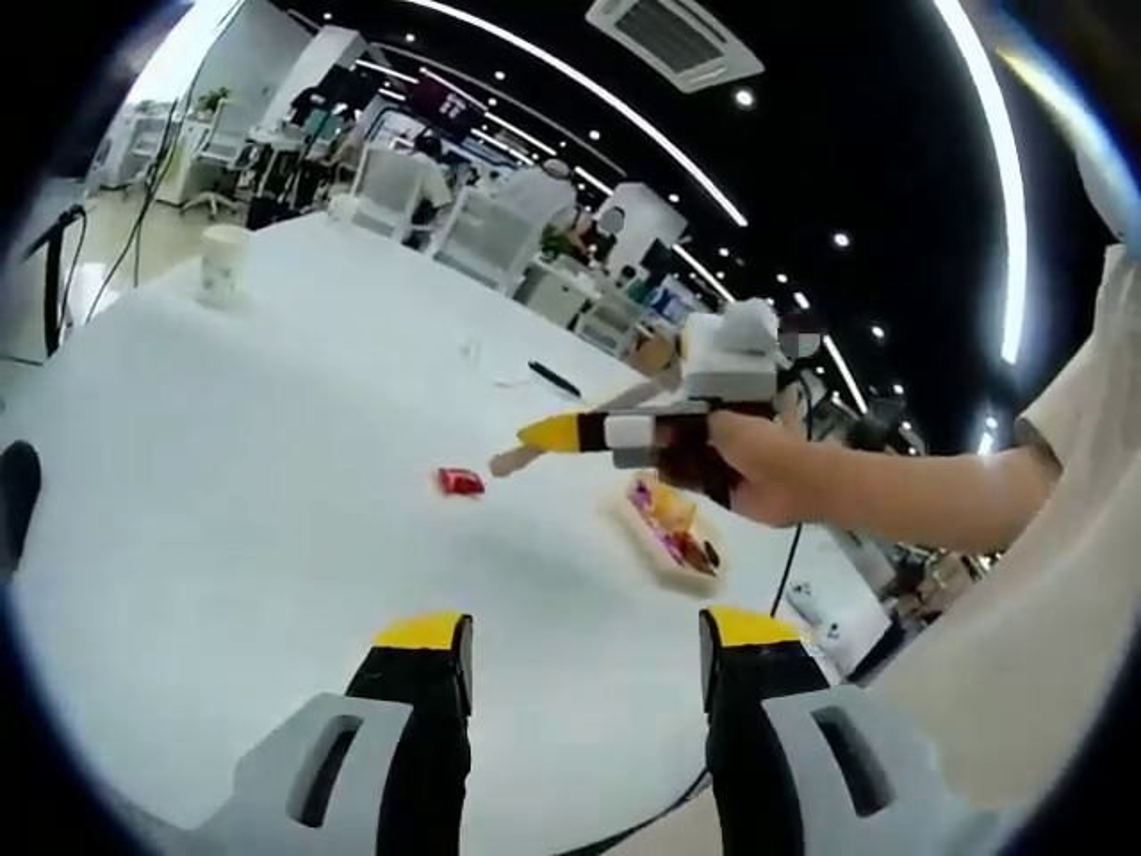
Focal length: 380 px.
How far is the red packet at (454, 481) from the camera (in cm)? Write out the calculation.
Real size ~ 4.3 cm
Endpoints: (437, 481), (482, 481)
Apparent size = 482 - 437 = 45 px
Distance from the camera = focal length * real size / apparent size = 380 * 4.3 / 45 = 36.3 cm
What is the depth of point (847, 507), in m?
0.204
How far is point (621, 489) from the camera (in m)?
0.553
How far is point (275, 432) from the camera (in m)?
0.241
